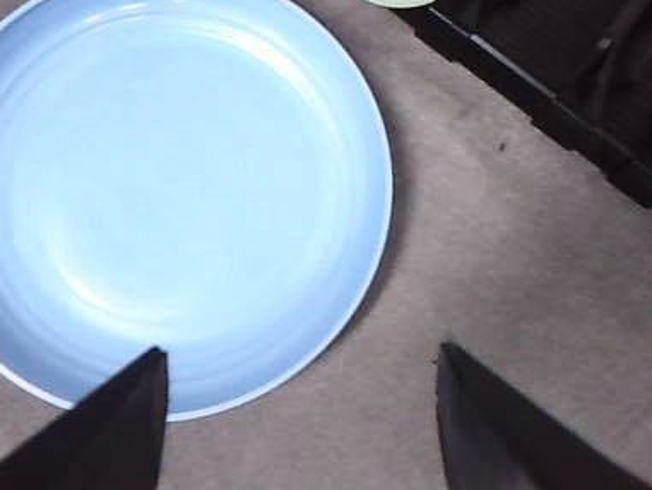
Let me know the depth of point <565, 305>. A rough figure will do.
36 cm

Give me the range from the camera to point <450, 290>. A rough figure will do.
36 cm

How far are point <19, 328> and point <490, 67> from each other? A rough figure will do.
24 cm

